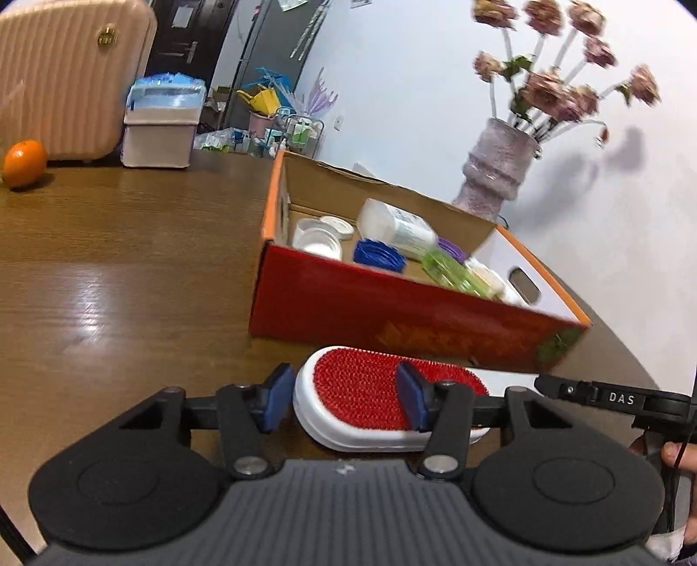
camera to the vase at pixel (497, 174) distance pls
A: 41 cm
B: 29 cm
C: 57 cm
C
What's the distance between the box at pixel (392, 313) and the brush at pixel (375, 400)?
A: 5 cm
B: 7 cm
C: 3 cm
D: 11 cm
B
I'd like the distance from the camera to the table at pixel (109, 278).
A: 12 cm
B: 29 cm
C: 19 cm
C
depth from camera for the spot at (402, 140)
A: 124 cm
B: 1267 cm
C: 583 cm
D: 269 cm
A
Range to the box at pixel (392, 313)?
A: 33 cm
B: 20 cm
B
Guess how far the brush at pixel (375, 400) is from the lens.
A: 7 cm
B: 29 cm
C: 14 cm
C
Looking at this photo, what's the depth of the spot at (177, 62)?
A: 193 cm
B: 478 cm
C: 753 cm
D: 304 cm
D
